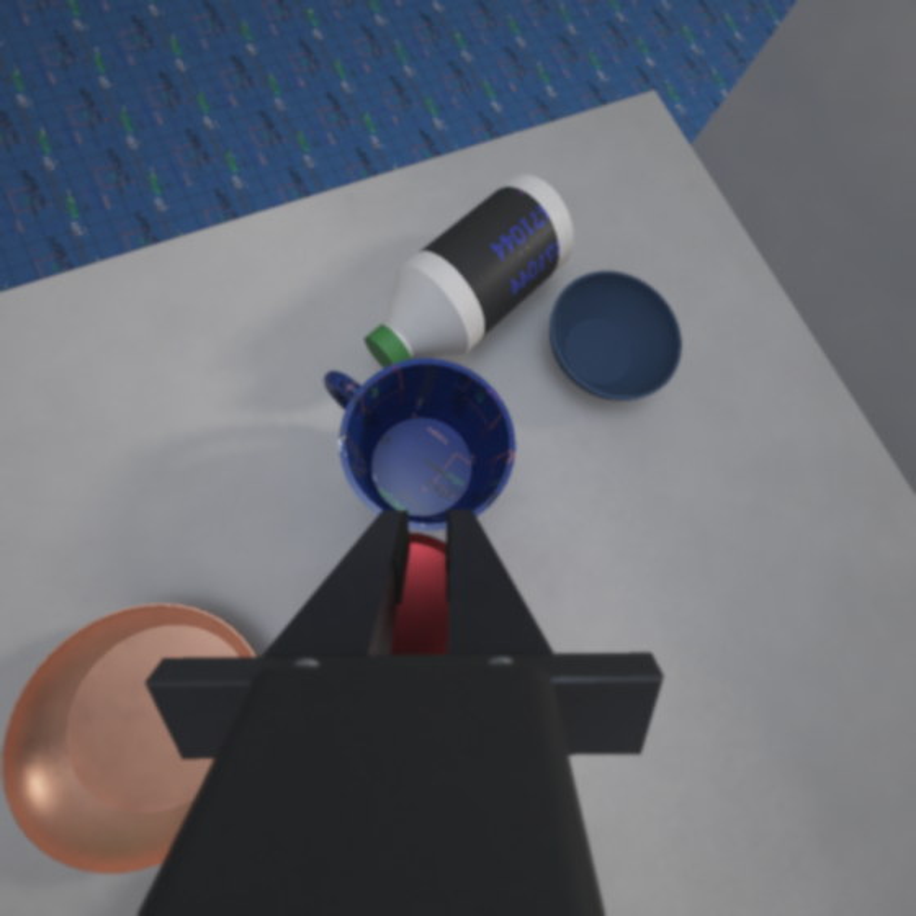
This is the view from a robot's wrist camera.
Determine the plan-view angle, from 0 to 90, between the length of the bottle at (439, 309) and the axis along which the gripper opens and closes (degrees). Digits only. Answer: 45
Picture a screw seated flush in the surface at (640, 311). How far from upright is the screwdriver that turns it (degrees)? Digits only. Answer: 54
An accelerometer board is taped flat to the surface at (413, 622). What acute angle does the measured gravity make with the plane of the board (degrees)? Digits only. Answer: 90
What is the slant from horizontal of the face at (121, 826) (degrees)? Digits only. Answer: 41
